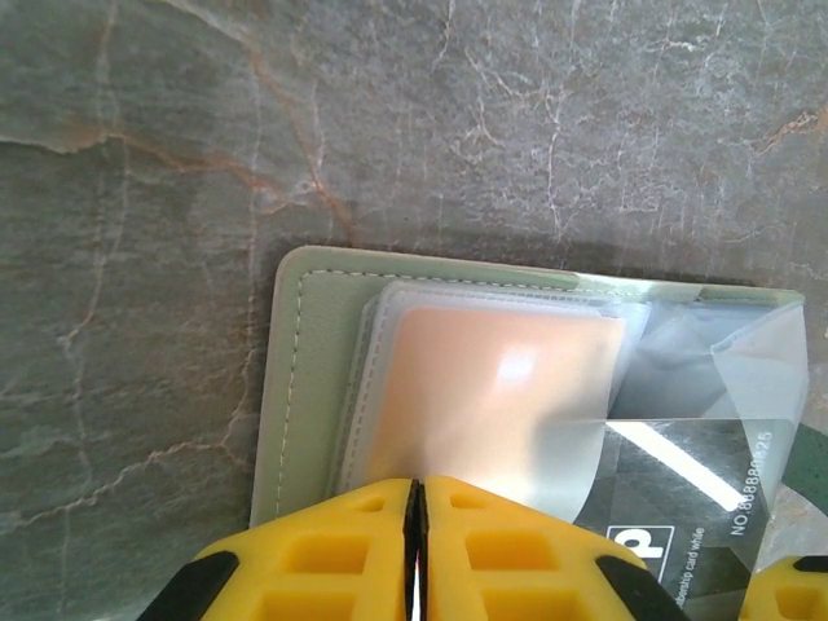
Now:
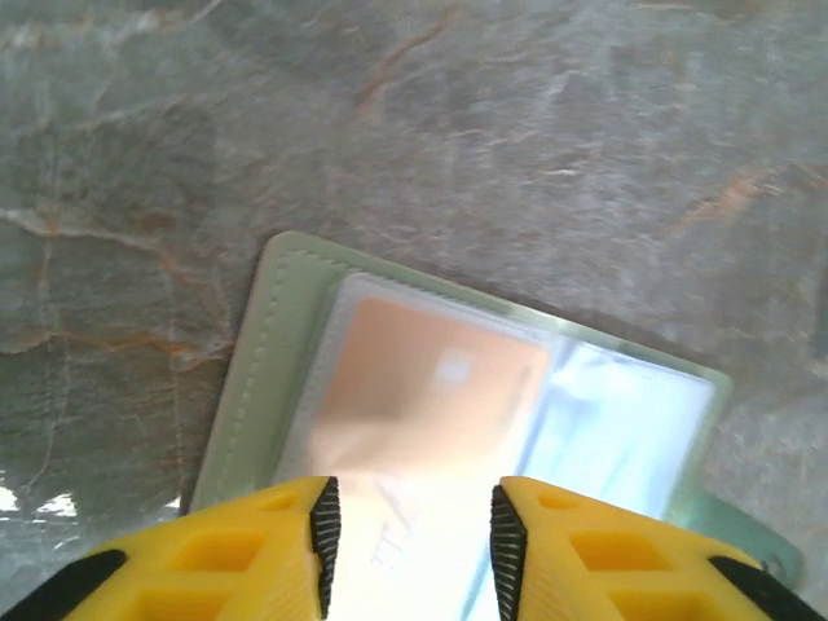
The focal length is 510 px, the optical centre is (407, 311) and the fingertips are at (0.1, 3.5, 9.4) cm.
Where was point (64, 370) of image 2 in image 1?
[121, 188]
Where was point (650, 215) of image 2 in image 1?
[755, 118]
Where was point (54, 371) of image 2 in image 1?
[110, 188]
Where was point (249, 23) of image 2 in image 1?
out of view
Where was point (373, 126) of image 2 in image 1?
out of view
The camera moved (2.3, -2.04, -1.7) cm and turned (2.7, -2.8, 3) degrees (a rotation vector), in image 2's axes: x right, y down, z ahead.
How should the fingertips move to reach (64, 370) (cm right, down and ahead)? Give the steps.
In image 1: (121, 188)
Lens distortion: small
With the camera's turn undone = (121, 188) rotated by (-2.7, 2.8, -3) degrees = (150, 230)
Parallax in y = 230 - 370 = -140 px
Pixels from centre = 230 - 311 = -81 px
Depth = (focal length * move down - pixels from centre * move ahead) / parallax = (510 * (-2.04) - (-81) * (-1.7)) / (-140) = (-1040.4 - 137.7) / (-140) = -1178.1 / (-140) = 8.4 cm
Right of the camera = (x - centre x) * depth / focal length = (64 - 407) * 8.4 / 510 = -5.6 cm
Down from the camera = (y - centre y) * depth / focal length = (370 - 311) * 8.4 / 510 = 1.0 cm
From the fingertips = (right, down, depth) - fingertips = (-5.6, 1.0, 8.4) - (0.1, 3.5, 9.4) = (-5.7, -2.5, -1.0) cm
If I closed now, would that point be between the fingertips? no
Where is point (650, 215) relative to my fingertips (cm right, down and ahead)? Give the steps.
In image 1: (755, 118)
Lens distortion: small
With the camera's turn undone = (755, 118) rotated by (-2.7, 2.8, -3) degrees = (776, 120)
Parallax in x = 776 - 650 = 126 px
Pixels from centre = 776 - 407 = 369 px
Depth = (focal length * move right - pixels from centre * move ahead) / parallax = (510 * 2.3 - 369 * (-1.7)) / 126 = (1173 - (-627.3)) / 126 = 1800.3 / 126 = 14.3 cm
Right of the camera = (x - centre x) * depth / focal length = (650 - 407) * 14.3 / 510 = 6.8 cm
Down from the camera = (y - centre y) * depth / focal length = (215 - 311) * 14.3 / 510 = -2.7 cm
From the fingertips = (right, down, depth) - fingertips = (6.8, -2.7, 14.3) - (0.1, 3.5, 9.4) = (6.7, -6.2, 4.9) cm
If I closed now, would that point be between the fingertips? no
